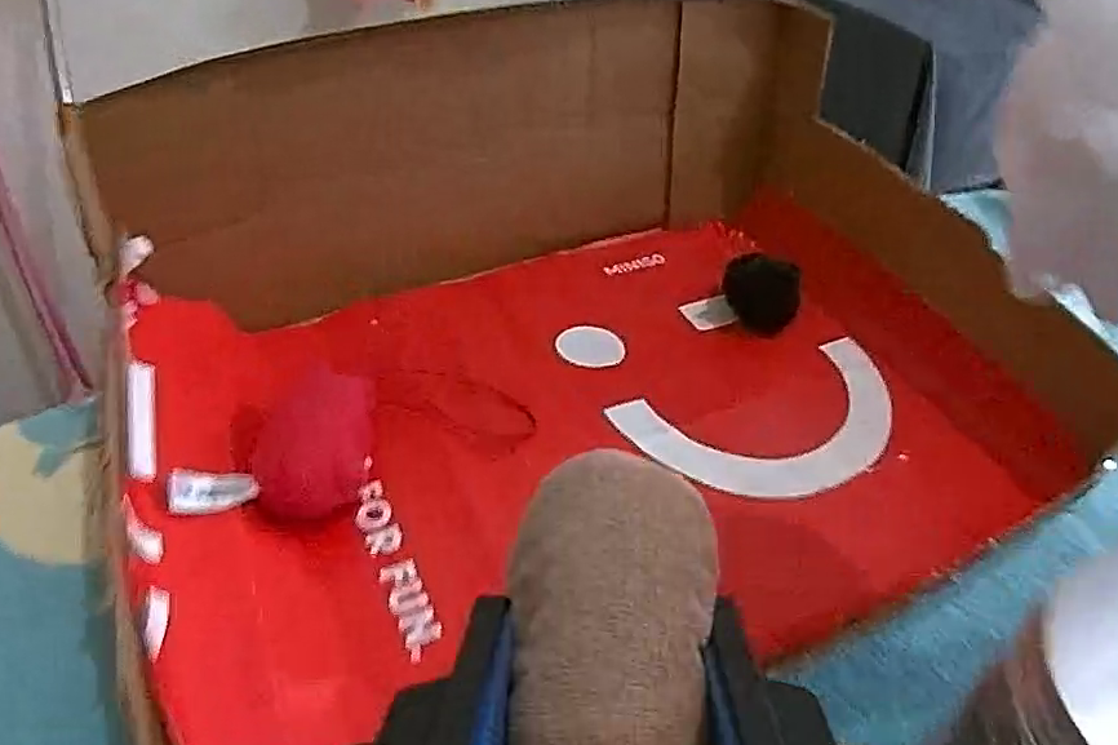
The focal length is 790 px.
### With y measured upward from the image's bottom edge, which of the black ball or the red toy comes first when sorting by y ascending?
the red toy

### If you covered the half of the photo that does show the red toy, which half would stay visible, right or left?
right

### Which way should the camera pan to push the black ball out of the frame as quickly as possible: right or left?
left

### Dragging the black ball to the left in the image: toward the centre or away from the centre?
toward the centre

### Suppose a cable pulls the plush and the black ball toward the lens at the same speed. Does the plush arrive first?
yes

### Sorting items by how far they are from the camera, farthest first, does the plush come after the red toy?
yes

